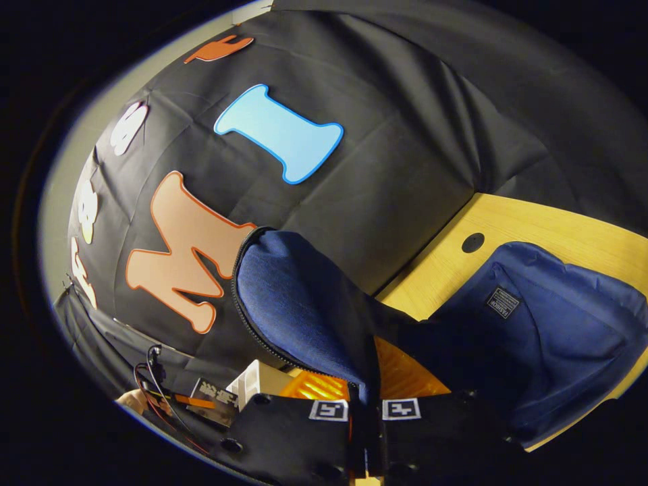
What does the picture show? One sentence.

A wide-angle view of a gripper at a dark blue zippered fabric item on a wooden table, in front of a black cloth with colorful letters.

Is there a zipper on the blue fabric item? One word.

Yes

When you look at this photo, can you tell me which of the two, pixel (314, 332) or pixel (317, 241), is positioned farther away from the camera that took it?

pixel (317, 241)

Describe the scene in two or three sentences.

A gripper with orange fingers and black-and-white markers is holding a dark blue fabric item with a zipper, with more blue fabric resting on a light wooden surface. Behind it hangs a black cloth decorated with large cutout letters, including a brown M and a light blue I. Some wires and electronic parts are visible at the lower left.

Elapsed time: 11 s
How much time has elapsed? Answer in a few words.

11 seconds

